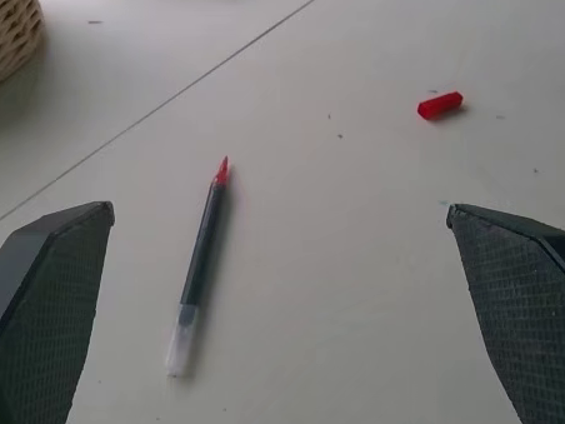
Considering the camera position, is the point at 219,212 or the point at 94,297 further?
the point at 219,212

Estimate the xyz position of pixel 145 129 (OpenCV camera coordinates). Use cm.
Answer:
(-9.2, -5.5, 32.1)

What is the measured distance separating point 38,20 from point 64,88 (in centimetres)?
6.8

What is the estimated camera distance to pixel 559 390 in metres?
0.07

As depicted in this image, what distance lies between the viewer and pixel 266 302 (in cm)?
24.7

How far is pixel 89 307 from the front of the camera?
86mm

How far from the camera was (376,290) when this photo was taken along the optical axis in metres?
0.25

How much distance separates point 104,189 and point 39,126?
0.08m

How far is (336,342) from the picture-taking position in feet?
0.77

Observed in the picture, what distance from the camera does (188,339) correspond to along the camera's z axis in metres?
0.23

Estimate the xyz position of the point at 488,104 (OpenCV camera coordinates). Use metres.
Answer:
(0.139, -0.073, 0.343)

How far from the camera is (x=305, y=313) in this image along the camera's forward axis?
24.4 centimetres

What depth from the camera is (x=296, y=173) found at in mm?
301

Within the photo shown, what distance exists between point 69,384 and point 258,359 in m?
0.16

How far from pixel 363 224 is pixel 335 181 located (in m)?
0.03

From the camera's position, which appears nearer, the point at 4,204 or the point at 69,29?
the point at 4,204

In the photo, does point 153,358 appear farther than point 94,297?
Yes
